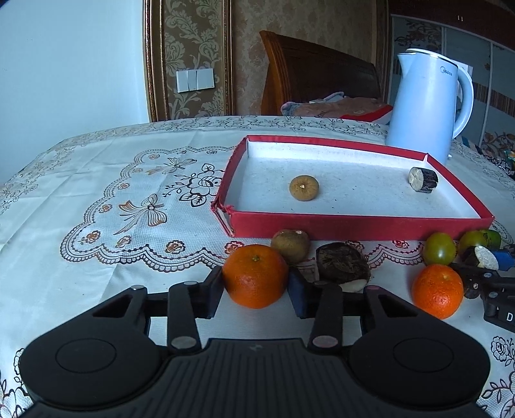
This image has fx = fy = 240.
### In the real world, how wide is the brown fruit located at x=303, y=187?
0.032 m.

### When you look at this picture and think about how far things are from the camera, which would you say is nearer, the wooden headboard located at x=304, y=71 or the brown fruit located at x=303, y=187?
The brown fruit.

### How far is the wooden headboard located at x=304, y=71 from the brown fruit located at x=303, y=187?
1.279 m.

